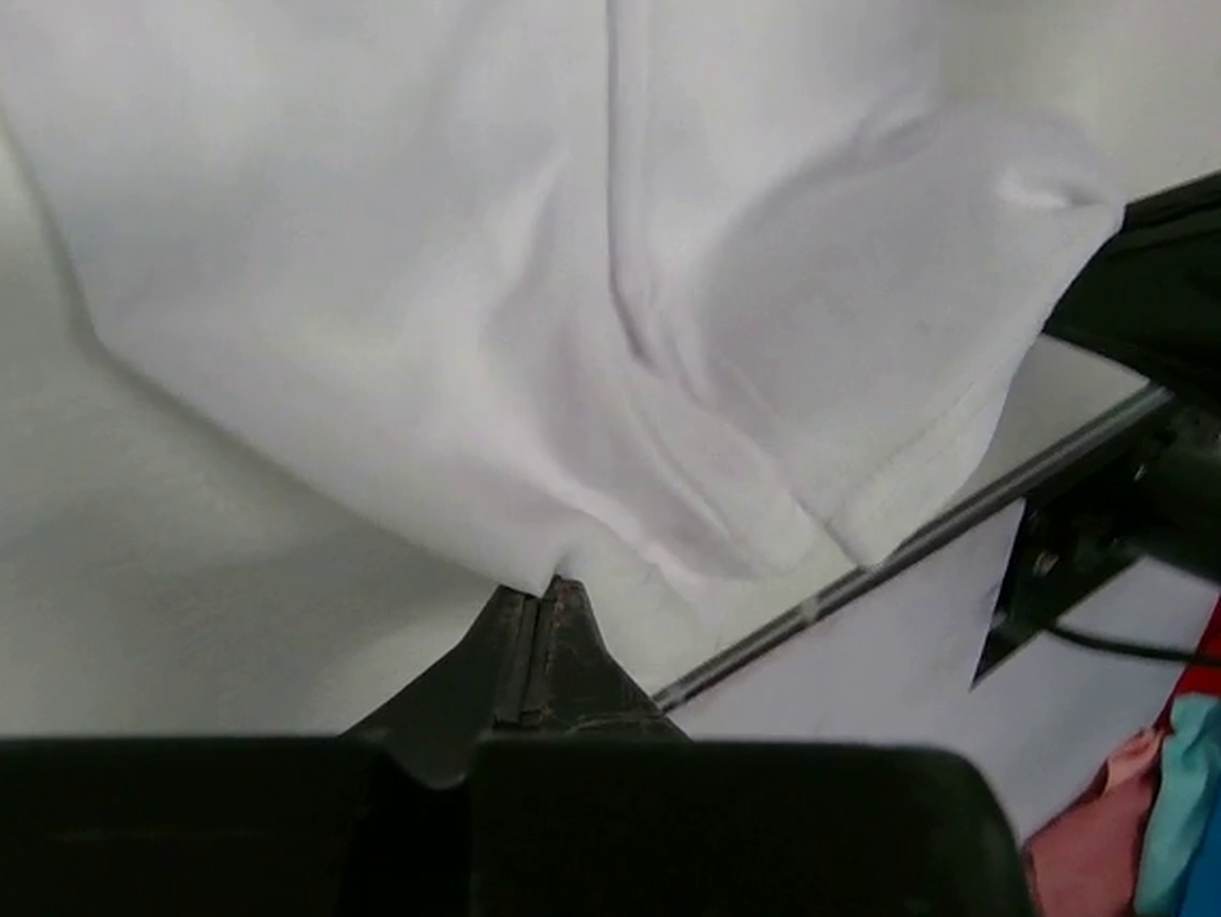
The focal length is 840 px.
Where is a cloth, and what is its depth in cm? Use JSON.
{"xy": [660, 271], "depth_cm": 21.7}
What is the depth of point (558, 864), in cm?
3.2
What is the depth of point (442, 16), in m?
0.16
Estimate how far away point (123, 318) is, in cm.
15.2
